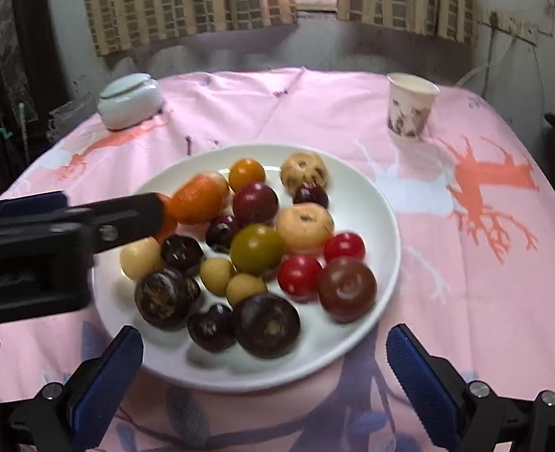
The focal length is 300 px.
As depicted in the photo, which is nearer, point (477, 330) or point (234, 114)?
point (477, 330)

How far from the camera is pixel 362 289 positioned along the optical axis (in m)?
0.169

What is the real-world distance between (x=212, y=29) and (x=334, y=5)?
0.436m

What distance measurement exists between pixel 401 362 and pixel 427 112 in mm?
349

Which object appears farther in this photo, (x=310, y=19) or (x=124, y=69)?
(x=124, y=69)

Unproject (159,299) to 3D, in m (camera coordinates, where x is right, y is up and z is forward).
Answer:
(-0.082, -0.050, 0.187)

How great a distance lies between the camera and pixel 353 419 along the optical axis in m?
0.148

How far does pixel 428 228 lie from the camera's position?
25.2 cm

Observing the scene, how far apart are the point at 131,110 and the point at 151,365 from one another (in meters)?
0.490

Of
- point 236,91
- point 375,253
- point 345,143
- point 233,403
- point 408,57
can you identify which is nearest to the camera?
point 233,403

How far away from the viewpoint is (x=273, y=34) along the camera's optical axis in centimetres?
94.6

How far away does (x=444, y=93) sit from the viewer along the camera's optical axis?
1.621 ft

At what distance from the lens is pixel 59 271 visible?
0.182ft

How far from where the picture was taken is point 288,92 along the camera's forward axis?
507 millimetres

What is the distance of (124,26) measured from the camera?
894mm

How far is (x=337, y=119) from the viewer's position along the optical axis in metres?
0.426

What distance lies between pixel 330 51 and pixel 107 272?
1.060m

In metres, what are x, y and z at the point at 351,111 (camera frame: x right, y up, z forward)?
(0.120, 0.187, 0.445)

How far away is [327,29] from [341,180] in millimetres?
910

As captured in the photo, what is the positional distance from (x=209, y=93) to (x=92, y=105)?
782 mm

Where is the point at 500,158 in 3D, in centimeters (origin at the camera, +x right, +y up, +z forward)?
(31.1, 9.9, 31.6)

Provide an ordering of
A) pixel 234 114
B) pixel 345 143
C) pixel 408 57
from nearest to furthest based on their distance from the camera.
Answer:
pixel 345 143, pixel 234 114, pixel 408 57

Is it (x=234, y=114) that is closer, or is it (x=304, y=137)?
(x=304, y=137)
